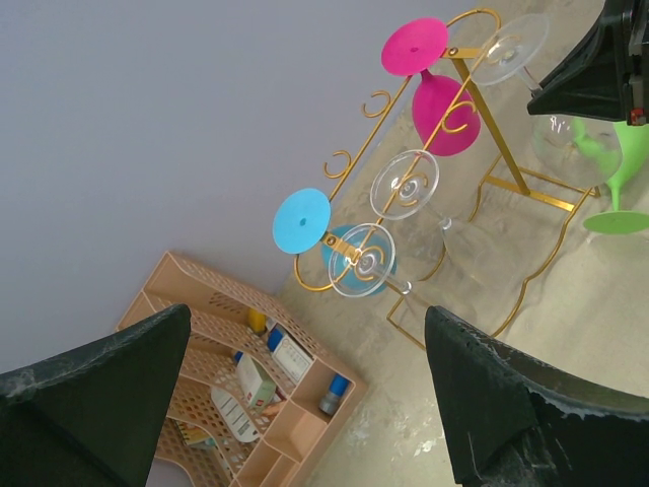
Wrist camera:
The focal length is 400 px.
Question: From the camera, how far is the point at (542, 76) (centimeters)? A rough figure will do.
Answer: 70

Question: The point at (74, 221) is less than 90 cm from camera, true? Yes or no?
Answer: yes

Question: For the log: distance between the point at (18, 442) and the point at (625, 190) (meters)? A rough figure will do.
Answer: 0.69

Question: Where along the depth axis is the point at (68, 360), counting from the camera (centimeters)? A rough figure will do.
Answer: 9

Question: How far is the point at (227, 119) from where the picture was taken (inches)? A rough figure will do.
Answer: 26

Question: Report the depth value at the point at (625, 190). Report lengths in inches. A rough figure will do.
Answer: 22

